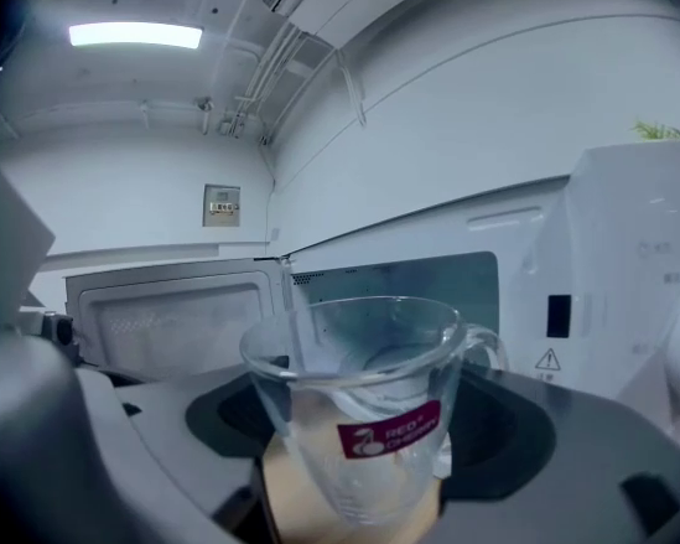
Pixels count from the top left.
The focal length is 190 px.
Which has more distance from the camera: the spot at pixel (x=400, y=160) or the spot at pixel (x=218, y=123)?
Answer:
the spot at pixel (x=218, y=123)
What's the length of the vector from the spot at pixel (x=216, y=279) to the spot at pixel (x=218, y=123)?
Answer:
3051 millimetres
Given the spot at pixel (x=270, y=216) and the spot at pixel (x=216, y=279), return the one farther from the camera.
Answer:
the spot at pixel (x=270, y=216)
